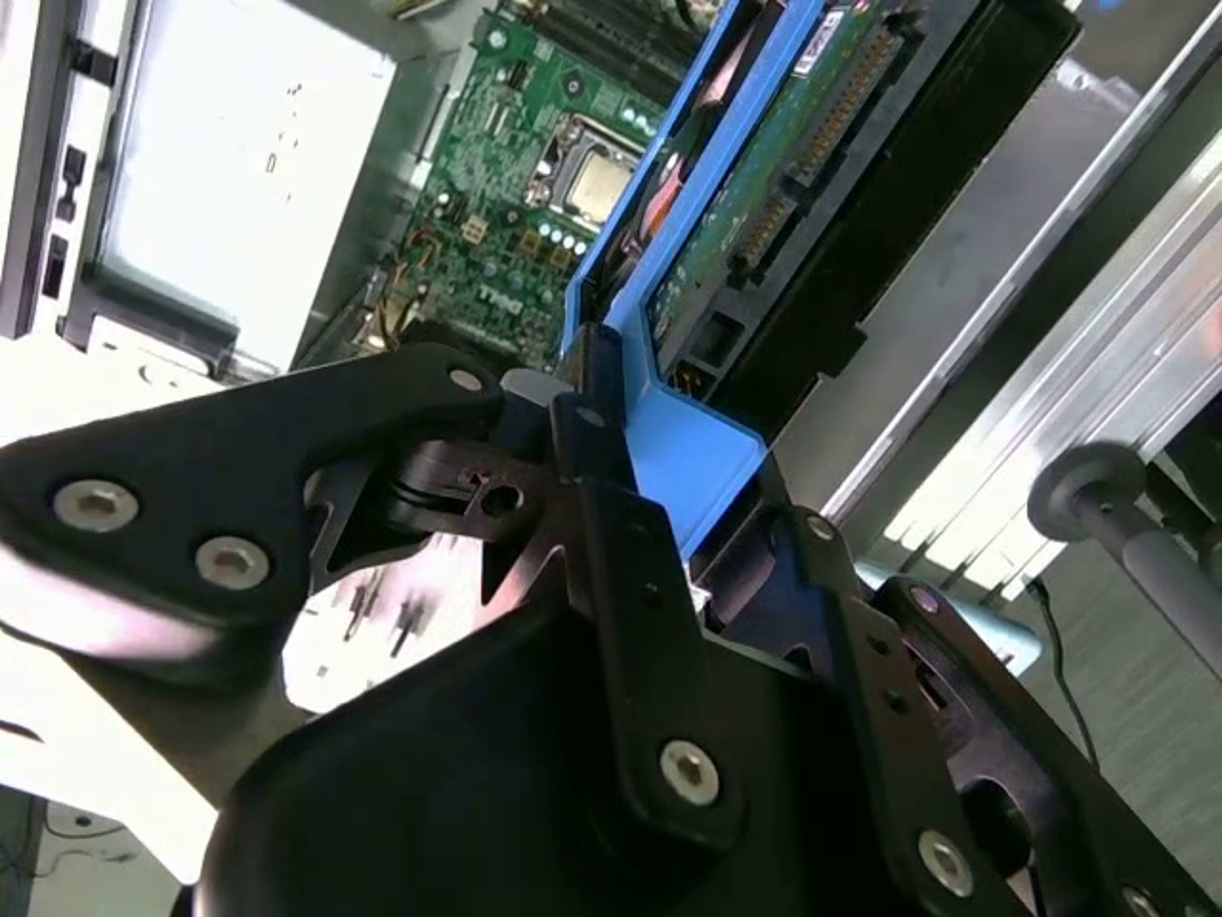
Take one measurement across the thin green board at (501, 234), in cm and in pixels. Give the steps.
Real size ≈ 15.9 cm
Opposite edges: (462, 332), (574, 60)
Size in the image = √((574 − 462)² + (332 − 60)²) = 294 px
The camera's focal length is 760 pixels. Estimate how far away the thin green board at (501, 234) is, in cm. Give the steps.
Distance = focal length × real size ÷ size in the image = 760 × 15.9 ÷ 294 = 41.1 cm
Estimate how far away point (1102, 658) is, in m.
1.78
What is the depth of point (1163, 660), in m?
1.78
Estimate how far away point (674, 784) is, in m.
0.06
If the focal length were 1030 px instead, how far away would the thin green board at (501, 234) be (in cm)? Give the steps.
Distance = focal length × real size ÷ size in the image = 1030 × 15.9 ÷ 294 = 55.7 cm
